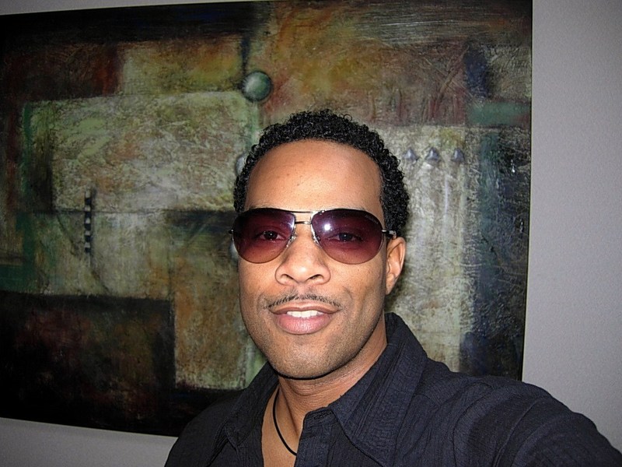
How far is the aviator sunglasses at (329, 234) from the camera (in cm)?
60.7
